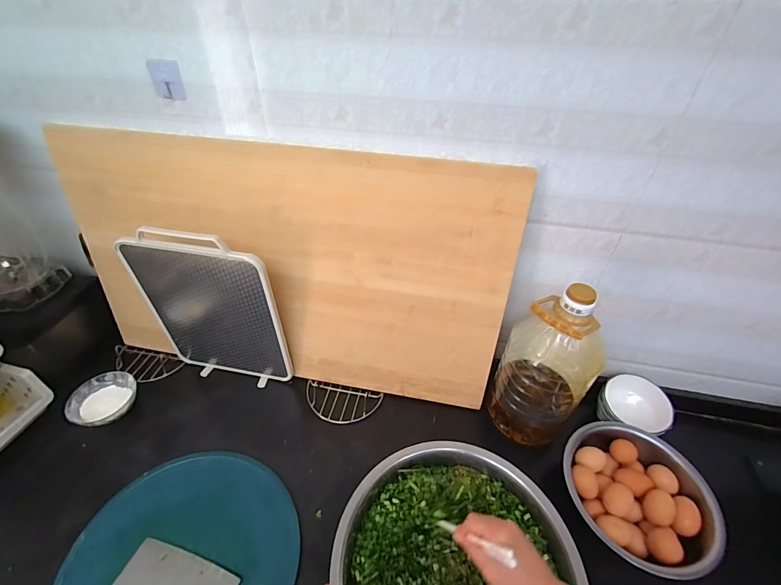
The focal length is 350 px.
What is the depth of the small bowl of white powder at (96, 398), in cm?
75.1
